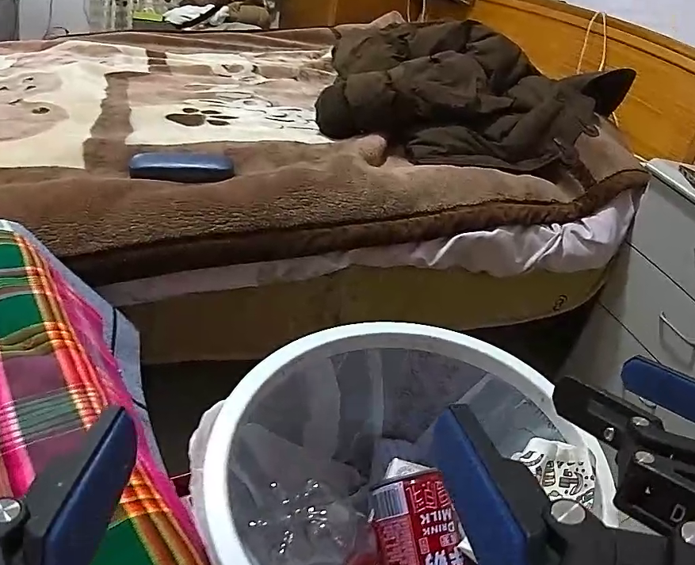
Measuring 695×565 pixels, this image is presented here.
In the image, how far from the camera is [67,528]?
0.223 ft

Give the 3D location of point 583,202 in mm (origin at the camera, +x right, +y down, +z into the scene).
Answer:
(412, -136, 770)

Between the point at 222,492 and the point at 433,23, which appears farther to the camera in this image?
the point at 433,23

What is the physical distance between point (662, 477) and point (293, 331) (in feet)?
1.824

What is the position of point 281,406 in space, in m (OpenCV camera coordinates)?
(-0.041, 0.078, 0.301)

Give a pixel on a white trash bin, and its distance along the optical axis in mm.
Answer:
(235, 420), 246 mm

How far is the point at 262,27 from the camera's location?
219.2 cm

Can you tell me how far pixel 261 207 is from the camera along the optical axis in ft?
1.841

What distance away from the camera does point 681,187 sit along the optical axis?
65.4 centimetres

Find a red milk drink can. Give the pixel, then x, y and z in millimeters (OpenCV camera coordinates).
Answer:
[415, 539], at (42, 145, 249)

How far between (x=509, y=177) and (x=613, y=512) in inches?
24.33

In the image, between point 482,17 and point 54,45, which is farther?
point 482,17

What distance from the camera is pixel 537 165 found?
0.799m

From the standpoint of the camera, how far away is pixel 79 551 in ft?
0.230

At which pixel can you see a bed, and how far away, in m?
(172, 135), 0.735 m

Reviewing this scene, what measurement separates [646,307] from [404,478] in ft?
2.364

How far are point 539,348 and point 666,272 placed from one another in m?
0.384

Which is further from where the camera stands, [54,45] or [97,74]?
[54,45]

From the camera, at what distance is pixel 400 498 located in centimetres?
26.2

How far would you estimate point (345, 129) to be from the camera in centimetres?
82.3
